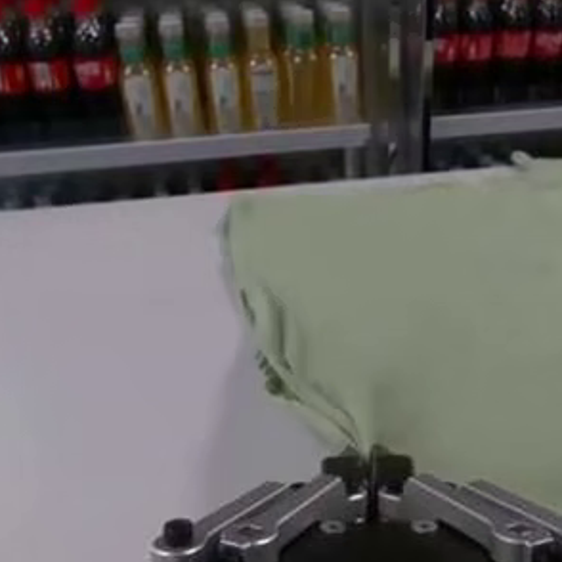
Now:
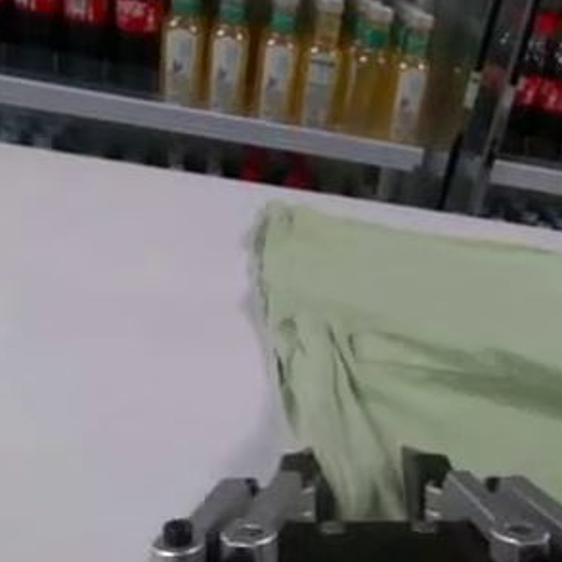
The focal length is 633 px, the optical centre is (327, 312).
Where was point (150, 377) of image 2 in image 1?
[155, 340]
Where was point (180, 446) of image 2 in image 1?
[180, 373]
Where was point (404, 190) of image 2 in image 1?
[367, 163]
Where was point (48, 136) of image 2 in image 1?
[46, 195]
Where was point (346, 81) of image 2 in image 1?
[287, 82]
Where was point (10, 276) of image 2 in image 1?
[49, 300]
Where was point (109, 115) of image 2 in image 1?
[93, 164]
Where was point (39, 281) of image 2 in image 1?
[69, 299]
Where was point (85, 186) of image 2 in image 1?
[85, 228]
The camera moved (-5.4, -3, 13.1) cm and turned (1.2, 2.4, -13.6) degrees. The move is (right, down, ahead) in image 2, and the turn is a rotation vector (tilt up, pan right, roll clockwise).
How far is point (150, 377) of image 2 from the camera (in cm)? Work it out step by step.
In image 1: (155, 340)
Lens distortion: small
Corrected for the turn = (155, 340) rotated by (-1.2, -2.4, 13.6) degrees = (123, 309)
Shift in y = 309 − 377 = -68 px
Pixels from centre = 309 − 312 = -3 px
Depth = (focal length × move down − pixels from centre × move ahead) / shift = (633 × (-3) − (-3) × 13.1) / (-68) = (-1899 − (-39.3)) / (-68) = -1859.7 / (-68) = 27.3 cm
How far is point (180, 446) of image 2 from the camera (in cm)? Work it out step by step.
In image 1: (180, 373)
Lens distortion: small
Corrected for the turn = (180, 373) rotated by (-1.2, -2.4, 13.6) degrees = (140, 347)
Shift in y = 347 − 446 = -99 px
Pixels from centre = 347 − 312 = 35 px
Depth = (focal length × move down − pixels from centre × move ahead) / shift = (633 × (-3) − 35 × 13.1) / (-99) = (-1899 − 458.5) / (-99) = -2357.5 / (-99) = 23.8 cm
